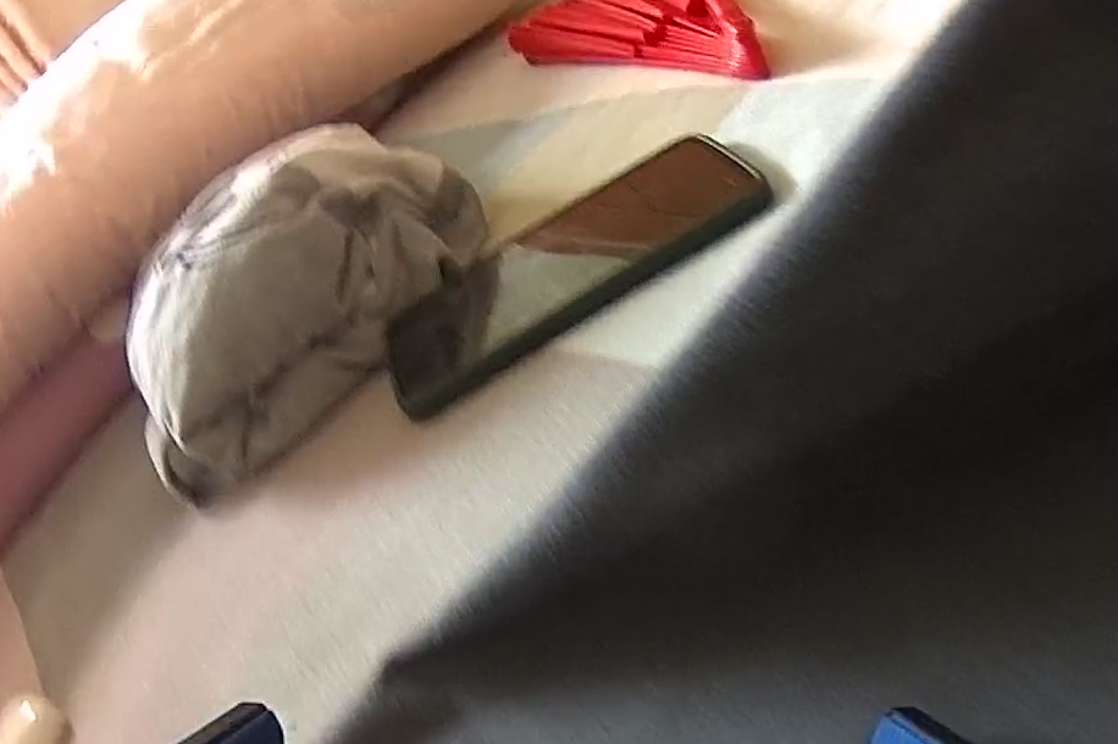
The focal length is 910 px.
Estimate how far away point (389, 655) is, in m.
0.251
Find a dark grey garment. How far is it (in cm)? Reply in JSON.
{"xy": [1101, 433], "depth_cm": 16.3}
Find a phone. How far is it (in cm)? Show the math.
Location: (695, 192)
Edge pixels: (392, 376), (742, 160)
Size in the image = √((742 - 392)² + (376 - 160)²) = 411 px
True size ≈ 16.1 cm
Distance = focal length × true size / size in the image = 910 × 16.1 / 411 = 35.6 cm
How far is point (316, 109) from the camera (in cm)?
60.6
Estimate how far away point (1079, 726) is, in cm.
13.7
